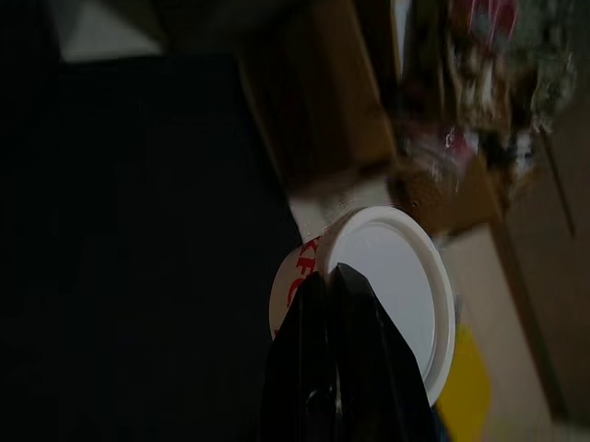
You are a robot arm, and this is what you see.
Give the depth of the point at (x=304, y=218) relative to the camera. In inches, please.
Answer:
approx. 39.5 inches
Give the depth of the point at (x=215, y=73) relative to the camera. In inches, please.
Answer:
approx. 35.2 inches
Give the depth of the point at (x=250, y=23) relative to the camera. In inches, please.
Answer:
approx. 34.1 inches
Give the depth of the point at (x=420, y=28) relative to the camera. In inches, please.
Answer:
approx. 28.5 inches
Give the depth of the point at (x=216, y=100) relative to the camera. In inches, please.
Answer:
approx. 34.8 inches
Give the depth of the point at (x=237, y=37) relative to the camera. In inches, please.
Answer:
approx. 35.7 inches
